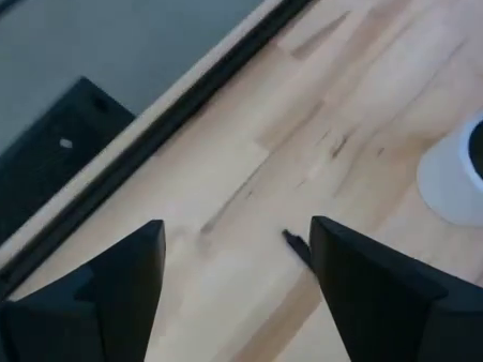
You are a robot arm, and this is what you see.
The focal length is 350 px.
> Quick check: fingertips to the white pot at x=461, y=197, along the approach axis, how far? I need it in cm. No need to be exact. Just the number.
19
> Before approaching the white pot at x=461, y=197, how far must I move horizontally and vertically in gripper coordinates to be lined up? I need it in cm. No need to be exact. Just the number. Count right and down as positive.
(23, 7)
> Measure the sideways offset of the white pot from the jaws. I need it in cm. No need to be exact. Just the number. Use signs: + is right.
23
